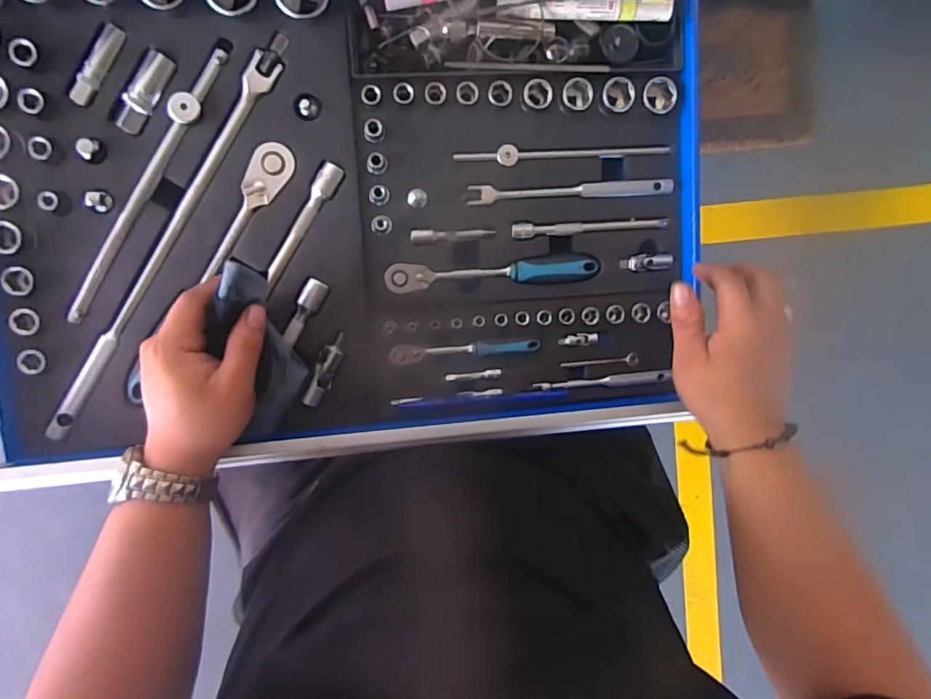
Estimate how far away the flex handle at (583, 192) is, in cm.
44.1
